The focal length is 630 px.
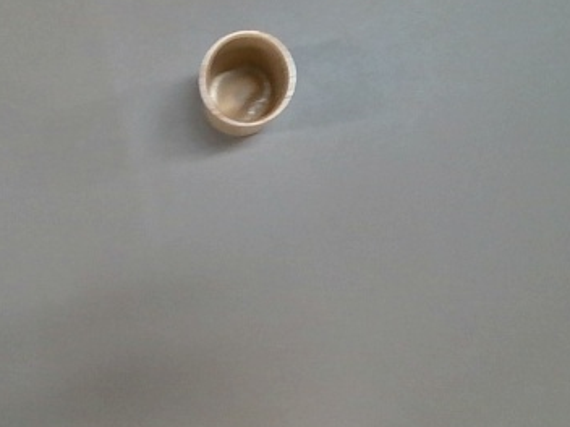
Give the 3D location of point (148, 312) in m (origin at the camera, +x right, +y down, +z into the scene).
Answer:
(-0.148, 0.108, 0.663)

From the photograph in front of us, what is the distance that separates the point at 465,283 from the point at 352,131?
204mm

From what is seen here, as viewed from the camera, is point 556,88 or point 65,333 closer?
point 65,333

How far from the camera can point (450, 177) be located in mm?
692

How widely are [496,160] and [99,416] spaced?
0.508 m

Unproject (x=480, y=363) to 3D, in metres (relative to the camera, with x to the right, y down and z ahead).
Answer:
(0.210, 0.164, 0.710)

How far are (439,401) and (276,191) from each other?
0.294 metres

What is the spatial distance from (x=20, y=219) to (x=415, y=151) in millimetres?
425

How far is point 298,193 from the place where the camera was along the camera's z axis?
2.212 feet

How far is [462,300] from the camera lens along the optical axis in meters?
0.703

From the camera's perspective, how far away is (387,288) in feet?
2.272

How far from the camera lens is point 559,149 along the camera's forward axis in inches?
27.70

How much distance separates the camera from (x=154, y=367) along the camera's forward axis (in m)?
0.668

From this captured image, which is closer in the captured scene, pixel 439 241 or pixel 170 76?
pixel 170 76

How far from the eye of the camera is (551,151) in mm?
703

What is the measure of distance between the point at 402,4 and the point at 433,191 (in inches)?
7.73

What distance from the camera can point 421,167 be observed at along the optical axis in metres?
0.688

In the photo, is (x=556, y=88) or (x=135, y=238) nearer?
(x=135, y=238)

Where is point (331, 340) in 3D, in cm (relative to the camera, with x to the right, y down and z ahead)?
(4.8, 13.8, 68.9)

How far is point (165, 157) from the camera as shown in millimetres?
655

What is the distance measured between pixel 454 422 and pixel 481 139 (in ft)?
1.014
